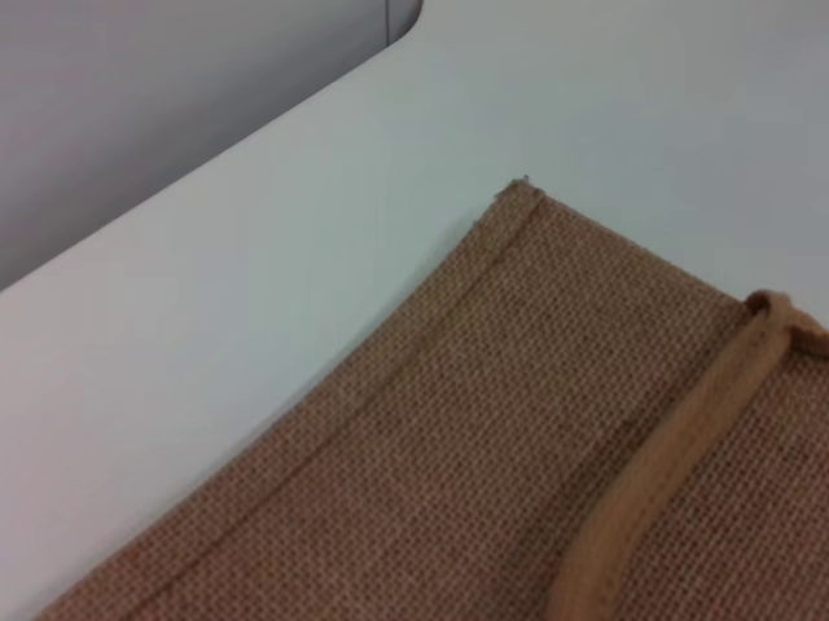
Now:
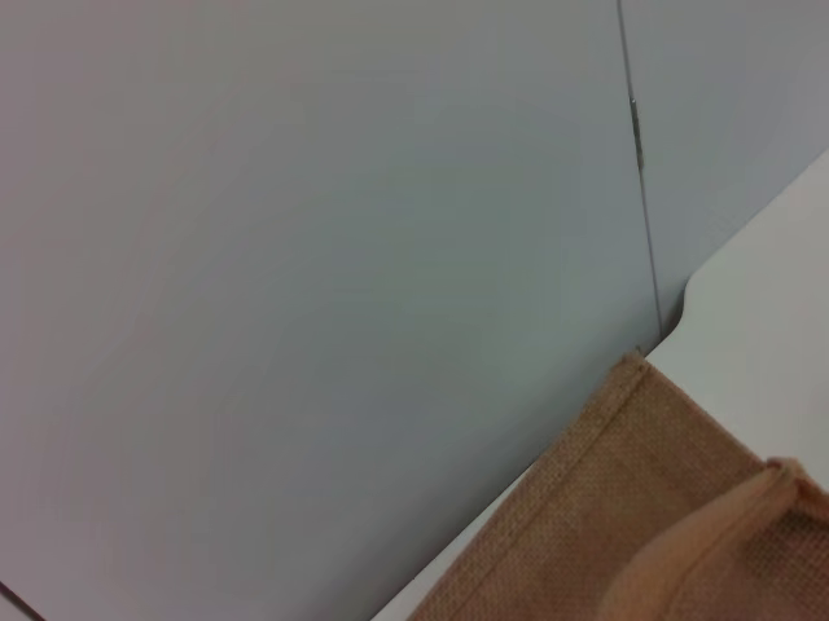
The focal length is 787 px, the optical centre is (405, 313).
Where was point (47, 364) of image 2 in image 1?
out of view
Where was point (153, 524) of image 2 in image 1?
out of view
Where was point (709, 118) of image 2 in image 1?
out of view
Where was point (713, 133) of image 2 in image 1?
out of view
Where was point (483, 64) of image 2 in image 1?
out of view
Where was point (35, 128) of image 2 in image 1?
out of view
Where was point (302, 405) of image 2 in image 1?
out of view
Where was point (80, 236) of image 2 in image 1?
out of view
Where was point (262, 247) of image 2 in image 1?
out of view
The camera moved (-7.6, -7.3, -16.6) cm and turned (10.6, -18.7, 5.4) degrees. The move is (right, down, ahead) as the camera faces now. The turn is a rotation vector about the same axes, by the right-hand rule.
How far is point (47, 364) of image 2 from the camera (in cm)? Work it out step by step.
Same point in image 1: out of view, so can't triangulate
Depth: about 30.5 cm
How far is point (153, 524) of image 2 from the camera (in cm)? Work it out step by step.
Same point in image 1: out of view, so can't triangulate
Depth: about 36.3 cm
